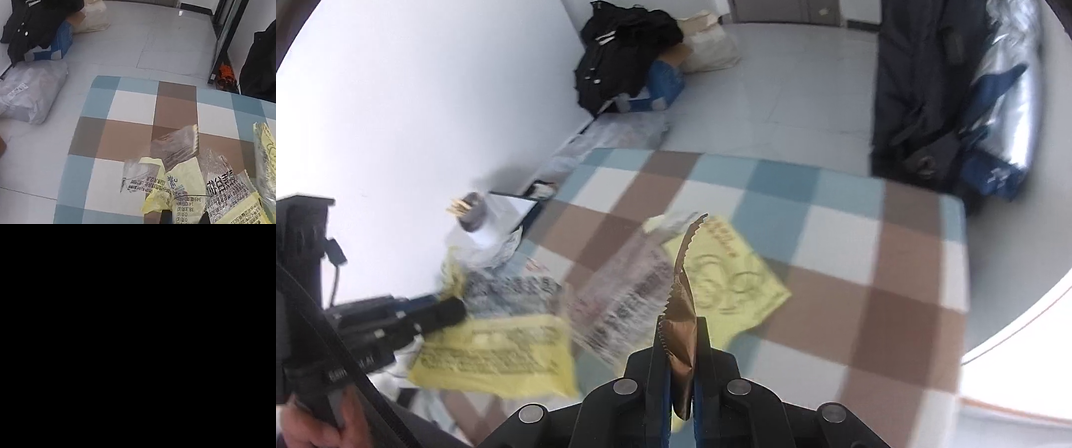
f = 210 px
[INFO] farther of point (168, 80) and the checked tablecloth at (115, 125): point (168, 80)
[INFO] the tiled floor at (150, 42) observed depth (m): 1.389
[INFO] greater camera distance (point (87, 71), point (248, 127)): point (87, 71)
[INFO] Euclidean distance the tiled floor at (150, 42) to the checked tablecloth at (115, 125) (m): 1.216
